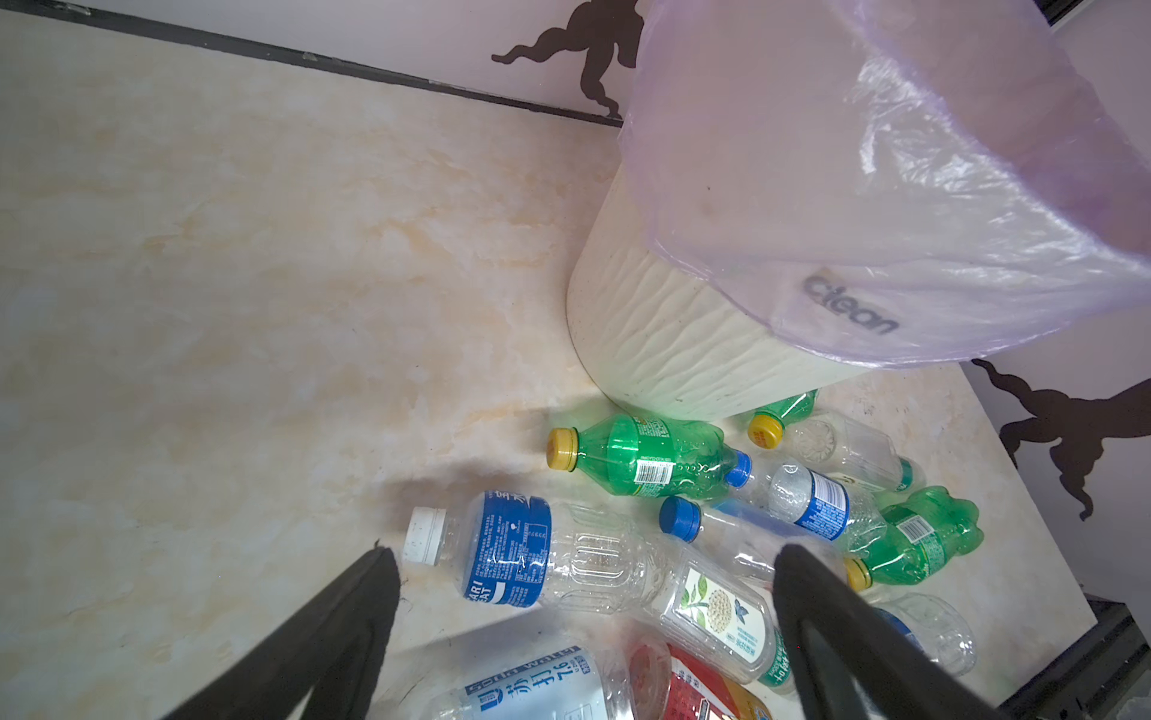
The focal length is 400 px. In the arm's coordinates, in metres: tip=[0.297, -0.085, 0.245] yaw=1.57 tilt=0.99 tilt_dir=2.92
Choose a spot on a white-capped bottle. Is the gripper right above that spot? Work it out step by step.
White-capped bottle: at (525, 551)
Spot straight below the gripper: (482, 573)
Gap right in the image ≈ 0.025 m
Gap up in the image ≈ 0.011 m
Image right, in the arm's axes = (cos(yaw), sin(yaw)) = (cos(1.57), sin(1.57)) = (0.001, 1.000)
Image up, in the arm's axes = (-sin(yaw), cos(yaw)) = (-1.000, 0.001)
Move = gap right × image right + gap up × image up = 0.025 × (0.001, 1.000) + 0.011 × (-1.000, 0.001) = (-0.011, 0.025) m
Goal = tip + move = (0.297, -0.085) + (-0.011, 0.025) = (0.286, -0.060) m
Length of the move = √((-0.011)² + 0.025²) = 0.027 m
Lined up (within 0.02 m)? 0.027 ≥ 0.02, so no
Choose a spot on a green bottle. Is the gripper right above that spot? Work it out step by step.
Green bottle: at (649, 456)
Spot straight below the gripper: (482, 573)
Gap right in the image ≈ 0.120 m
Gap up in the image ≈ 0.074 m
Image right, in the arm's axes = (cos(yaw), sin(yaw)) = (cos(1.57), sin(1.57)) = (0.001, 1.000)
Image up, in the arm's axes = (-sin(yaw), cos(yaw)) = (-1.000, 0.001)
Move = gap right × image right + gap up × image up = 0.120 × (0.001, 1.000) + 0.074 × (-1.000, 0.001) = (-0.074, 0.120) m
Goal = tip + move = (0.297, -0.085) + (-0.074, 0.120) = (0.223, 0.035) m
Length of the move = √((-0.074)² + 0.120²) = 0.141 m
Lined up (within 0.02 m)? 0.141 ≥ 0.02, so no
